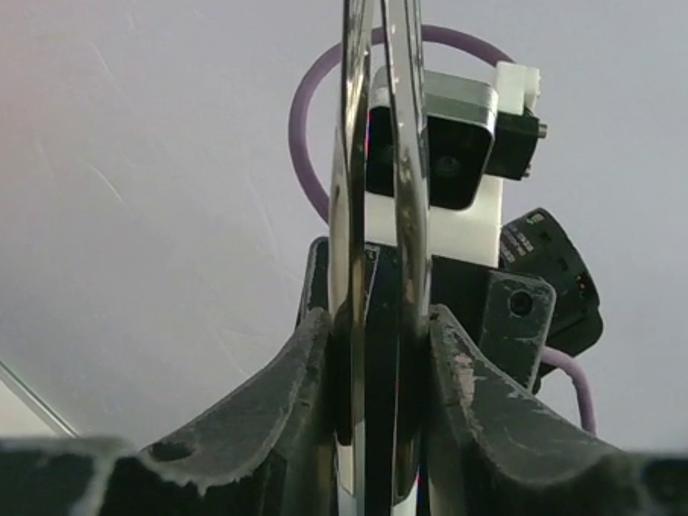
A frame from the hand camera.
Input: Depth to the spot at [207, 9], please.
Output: 24.5 inches
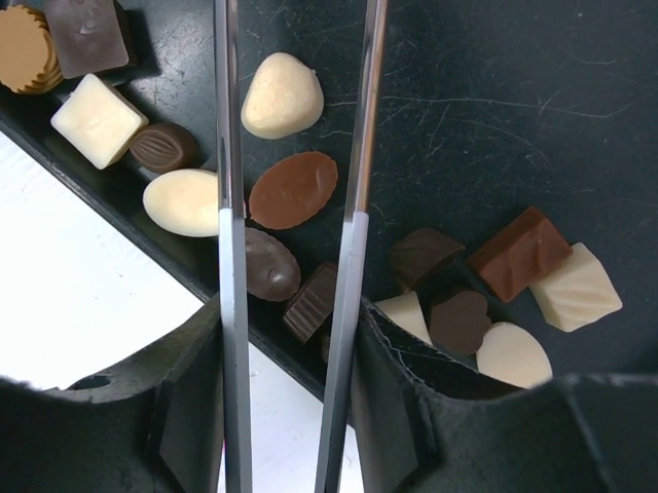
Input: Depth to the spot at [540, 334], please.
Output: 7.8 inches
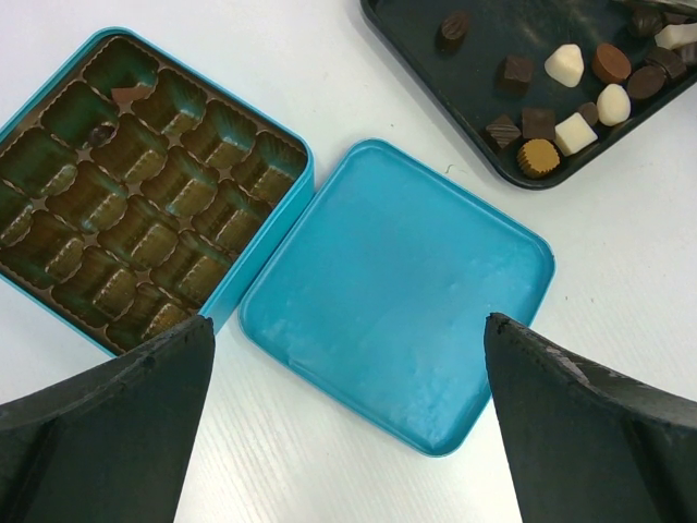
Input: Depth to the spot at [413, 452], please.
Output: 12.9 inches
